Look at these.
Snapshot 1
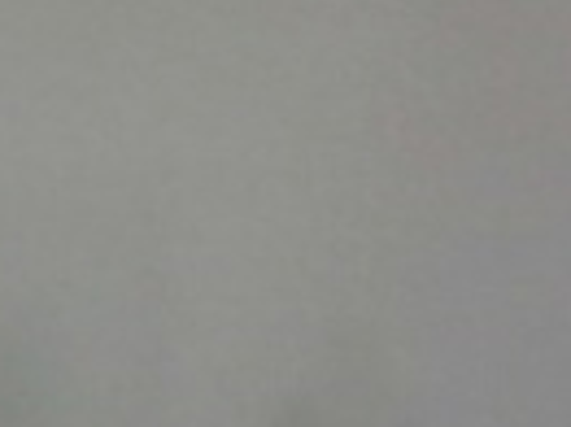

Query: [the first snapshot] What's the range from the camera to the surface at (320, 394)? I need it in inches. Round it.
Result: 7 in
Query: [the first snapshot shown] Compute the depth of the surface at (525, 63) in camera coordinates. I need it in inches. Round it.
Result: 10 in
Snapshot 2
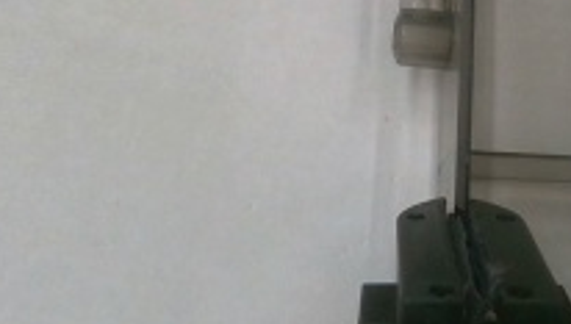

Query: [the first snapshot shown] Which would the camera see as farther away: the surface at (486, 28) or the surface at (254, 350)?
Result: the surface at (486, 28)
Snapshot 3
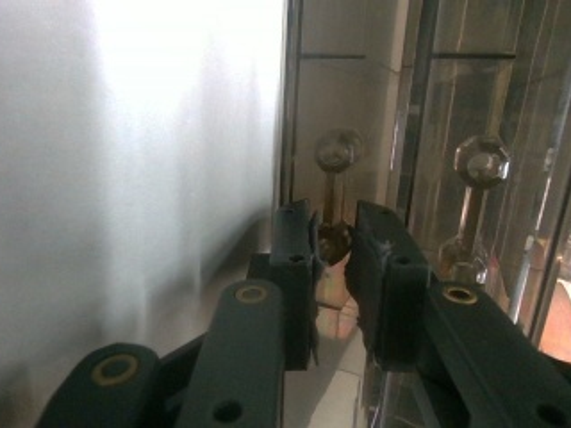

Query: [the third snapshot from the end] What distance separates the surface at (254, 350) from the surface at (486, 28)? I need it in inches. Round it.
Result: 5 in
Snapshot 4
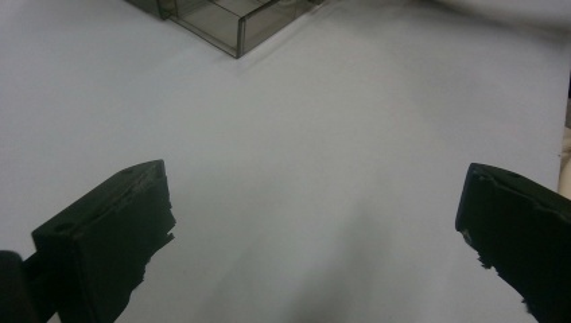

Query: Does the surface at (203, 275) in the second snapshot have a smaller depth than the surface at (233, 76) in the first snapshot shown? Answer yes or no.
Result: yes
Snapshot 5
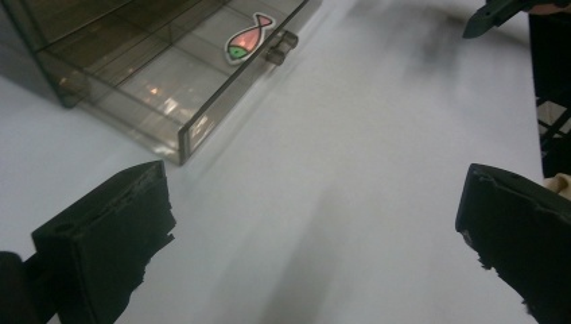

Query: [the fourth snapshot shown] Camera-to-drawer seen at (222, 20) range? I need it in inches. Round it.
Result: 8 in
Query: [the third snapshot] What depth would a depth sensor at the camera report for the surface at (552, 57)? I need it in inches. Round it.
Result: 3 in
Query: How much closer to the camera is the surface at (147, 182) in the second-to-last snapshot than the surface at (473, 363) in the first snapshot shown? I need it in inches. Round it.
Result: 4 in
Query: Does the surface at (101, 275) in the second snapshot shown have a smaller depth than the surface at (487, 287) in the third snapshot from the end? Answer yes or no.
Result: no
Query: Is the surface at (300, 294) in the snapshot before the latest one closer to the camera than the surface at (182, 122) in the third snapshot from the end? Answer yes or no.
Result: no
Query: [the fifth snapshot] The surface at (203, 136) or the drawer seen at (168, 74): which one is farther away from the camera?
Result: the drawer seen at (168, 74)
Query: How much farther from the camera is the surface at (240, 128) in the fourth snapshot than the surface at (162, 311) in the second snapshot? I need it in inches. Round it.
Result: 2 in
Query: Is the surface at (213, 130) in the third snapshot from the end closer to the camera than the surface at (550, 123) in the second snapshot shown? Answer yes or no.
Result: yes
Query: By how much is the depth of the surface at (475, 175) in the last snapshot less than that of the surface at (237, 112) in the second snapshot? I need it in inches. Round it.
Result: 2 in
